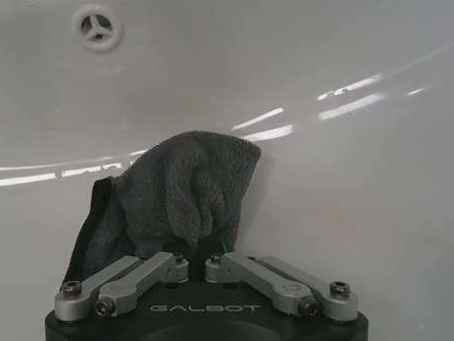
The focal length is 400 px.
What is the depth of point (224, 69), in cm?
23.2
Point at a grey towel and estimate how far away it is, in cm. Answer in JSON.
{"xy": [182, 191], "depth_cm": 18.5}
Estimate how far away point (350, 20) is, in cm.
21.0
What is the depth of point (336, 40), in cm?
21.4
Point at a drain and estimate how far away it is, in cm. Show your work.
Pixel: (98, 28)
Endpoints: (73, 28), (121, 28)
Size in pixels = 121 - 73 = 48 px
Real size ~ 2.7 cm
Depth = focal length * real size / size in pixels = 400 * 2.7 / 48 = 22.5 cm
